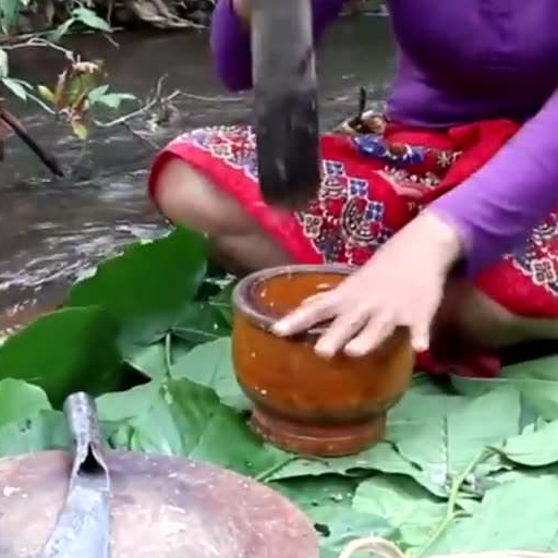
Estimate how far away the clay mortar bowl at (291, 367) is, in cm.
142.5
